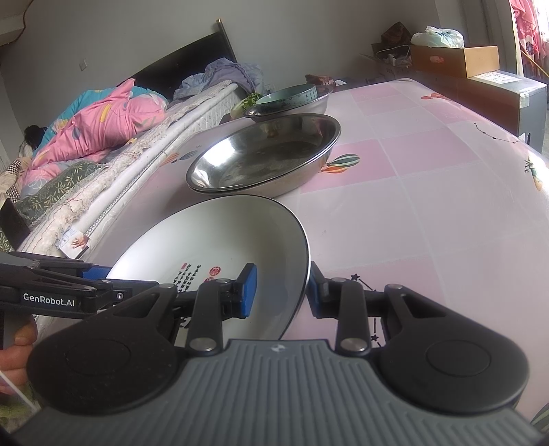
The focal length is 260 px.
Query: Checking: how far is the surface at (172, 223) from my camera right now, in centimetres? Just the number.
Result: 20.9
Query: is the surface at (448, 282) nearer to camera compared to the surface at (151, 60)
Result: yes
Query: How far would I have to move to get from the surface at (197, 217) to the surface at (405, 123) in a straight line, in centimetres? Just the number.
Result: 29.7
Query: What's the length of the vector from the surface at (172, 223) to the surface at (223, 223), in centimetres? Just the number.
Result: 4.9
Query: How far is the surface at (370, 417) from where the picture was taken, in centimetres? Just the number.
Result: 3.3
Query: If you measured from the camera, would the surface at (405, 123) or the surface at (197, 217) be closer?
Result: surface at (197, 217)
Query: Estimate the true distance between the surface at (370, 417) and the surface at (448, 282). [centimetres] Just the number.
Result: 13.0
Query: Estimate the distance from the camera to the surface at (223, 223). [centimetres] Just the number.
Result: 19.9
